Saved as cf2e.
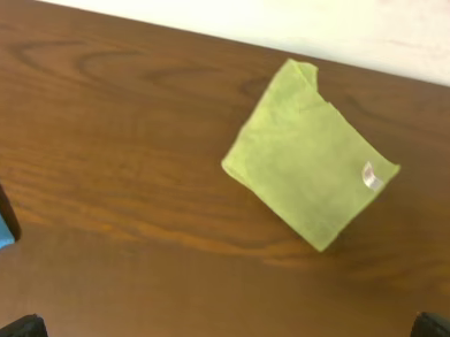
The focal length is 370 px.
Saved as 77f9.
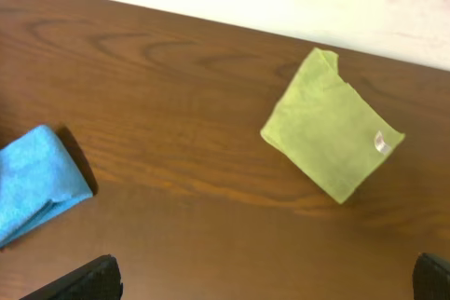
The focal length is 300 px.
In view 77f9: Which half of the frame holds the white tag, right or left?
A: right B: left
A
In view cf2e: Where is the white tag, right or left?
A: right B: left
A
